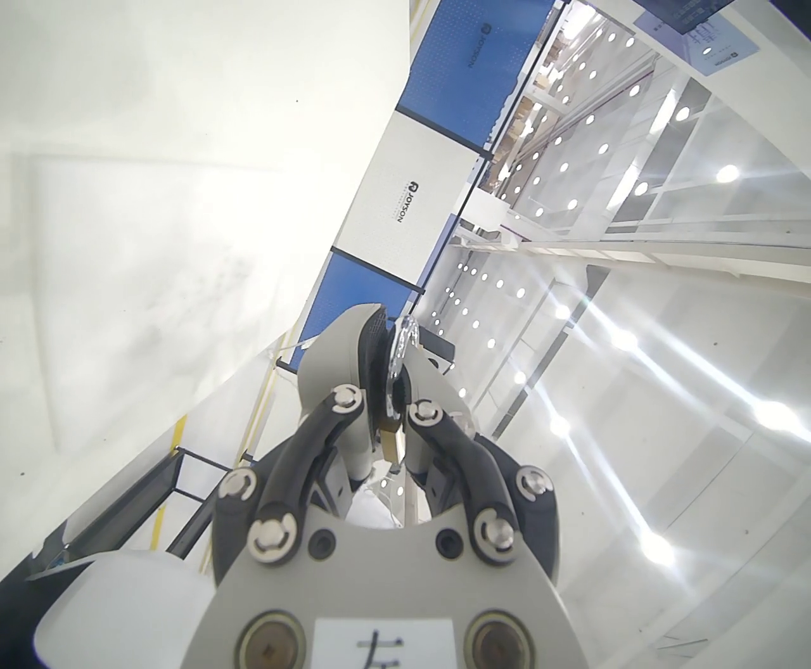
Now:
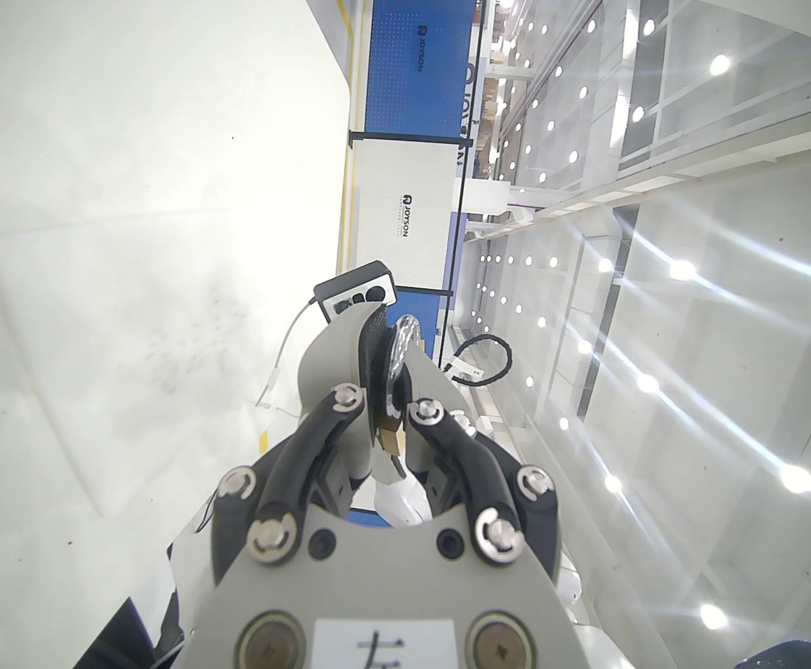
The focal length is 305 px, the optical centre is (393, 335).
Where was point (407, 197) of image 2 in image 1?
[413, 185]
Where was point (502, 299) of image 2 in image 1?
[463, 310]
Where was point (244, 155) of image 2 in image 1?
[300, 120]
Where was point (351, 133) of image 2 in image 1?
hidden
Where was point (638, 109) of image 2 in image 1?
[644, 184]
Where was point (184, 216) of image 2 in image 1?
[228, 171]
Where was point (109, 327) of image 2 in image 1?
[125, 270]
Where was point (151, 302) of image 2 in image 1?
[170, 251]
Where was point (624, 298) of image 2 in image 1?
[568, 346]
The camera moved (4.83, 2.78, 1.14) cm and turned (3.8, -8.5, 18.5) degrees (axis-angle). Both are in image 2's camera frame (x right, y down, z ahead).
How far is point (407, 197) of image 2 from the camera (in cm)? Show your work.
Match in image 1: (413, 185)
Lens distortion: small
Without the rotation = (413, 185) rotated by (-3.8, 8.5, -18.5) degrees = (412, 202)
Disparity in x = 412 - 407 = 5 px, too small to triangulate
Depth by eye ≈ 288.1 cm
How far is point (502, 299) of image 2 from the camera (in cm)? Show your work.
Match in image 1: (463, 310)
Lens distortion: small
Without the rotation = (463, 310) rotated by (-3.8, 8.5, -18.5) degrees = (502, 300)
Disparity in y = 300 - 299 = 1 px, too small to triangulate
Depth by eye ≈ 1065.8 cm
